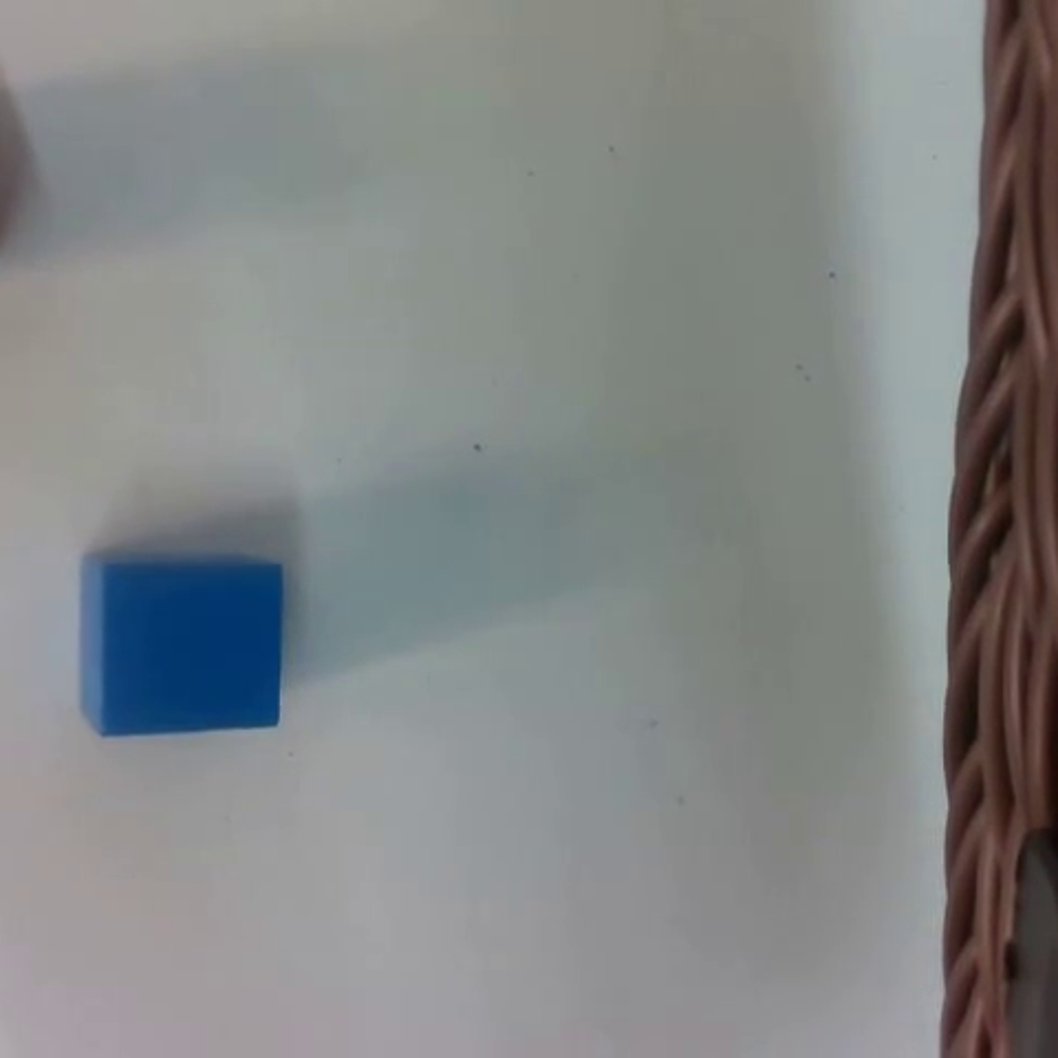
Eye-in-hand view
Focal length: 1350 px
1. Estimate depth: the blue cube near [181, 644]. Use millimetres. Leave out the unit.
225
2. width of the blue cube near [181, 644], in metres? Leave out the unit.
0.033
